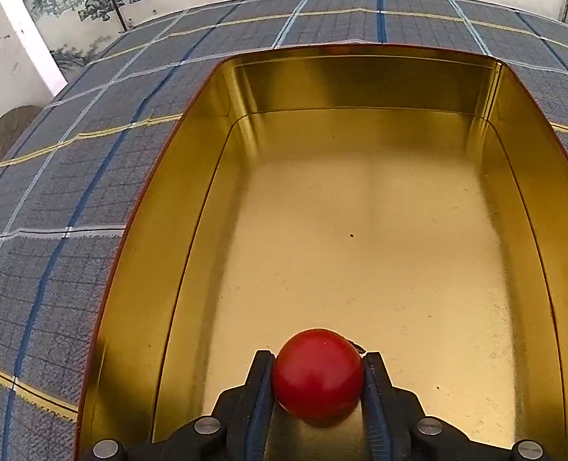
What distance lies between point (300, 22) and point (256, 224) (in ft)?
0.943

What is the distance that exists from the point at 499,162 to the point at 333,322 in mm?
136

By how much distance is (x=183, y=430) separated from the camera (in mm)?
71

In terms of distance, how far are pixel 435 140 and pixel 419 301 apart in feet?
0.347

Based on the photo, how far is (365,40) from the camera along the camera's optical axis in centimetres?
28.5

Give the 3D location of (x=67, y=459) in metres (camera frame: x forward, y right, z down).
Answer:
(0.115, -0.112, 0.107)

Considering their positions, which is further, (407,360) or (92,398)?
(407,360)

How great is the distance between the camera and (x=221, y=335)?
0.464 ft

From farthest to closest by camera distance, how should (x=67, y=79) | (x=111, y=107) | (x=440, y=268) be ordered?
(x=67, y=79), (x=111, y=107), (x=440, y=268)

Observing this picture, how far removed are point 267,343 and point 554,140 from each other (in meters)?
0.157

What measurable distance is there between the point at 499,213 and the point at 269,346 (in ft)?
0.431

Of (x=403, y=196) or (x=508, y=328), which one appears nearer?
(x=508, y=328)

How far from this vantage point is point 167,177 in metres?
0.146

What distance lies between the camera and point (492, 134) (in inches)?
7.15

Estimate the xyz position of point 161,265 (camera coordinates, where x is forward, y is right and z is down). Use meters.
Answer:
(0.142, -0.054, 0.014)

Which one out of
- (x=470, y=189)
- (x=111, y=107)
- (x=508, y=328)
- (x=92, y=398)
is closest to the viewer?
(x=92, y=398)

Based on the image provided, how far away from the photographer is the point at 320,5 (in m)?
0.372

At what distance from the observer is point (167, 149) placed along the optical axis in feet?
0.472

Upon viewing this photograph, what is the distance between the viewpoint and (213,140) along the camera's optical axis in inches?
7.46

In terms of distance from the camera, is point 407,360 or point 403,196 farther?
point 403,196

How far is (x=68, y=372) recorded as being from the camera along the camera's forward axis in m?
0.143

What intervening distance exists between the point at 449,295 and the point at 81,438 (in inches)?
5.94

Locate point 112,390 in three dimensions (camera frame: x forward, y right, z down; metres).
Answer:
(0.099, -0.061, 0.053)
